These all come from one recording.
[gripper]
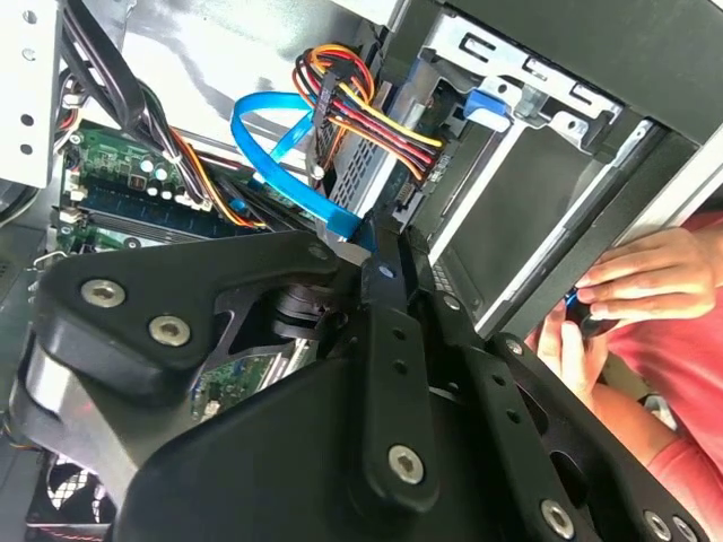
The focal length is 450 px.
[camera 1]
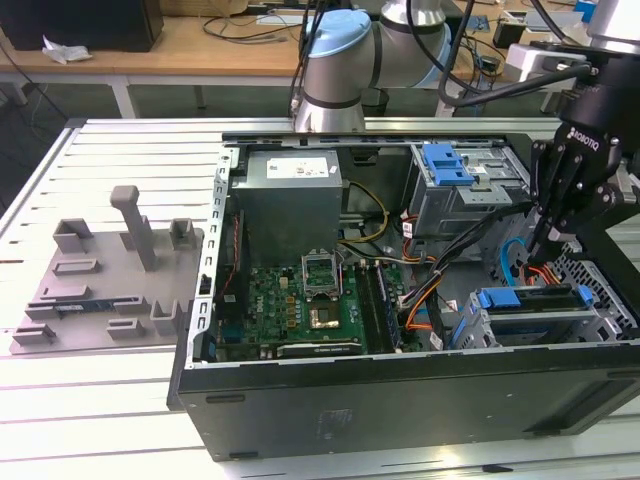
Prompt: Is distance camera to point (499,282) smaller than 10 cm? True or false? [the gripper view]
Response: False

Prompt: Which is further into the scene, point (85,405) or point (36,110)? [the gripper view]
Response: point (36,110)

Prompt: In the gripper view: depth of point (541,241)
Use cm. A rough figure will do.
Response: 20

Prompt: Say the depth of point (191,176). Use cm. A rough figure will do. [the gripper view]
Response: 25

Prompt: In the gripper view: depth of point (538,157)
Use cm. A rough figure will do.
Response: 24

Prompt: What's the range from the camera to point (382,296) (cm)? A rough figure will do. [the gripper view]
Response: 11

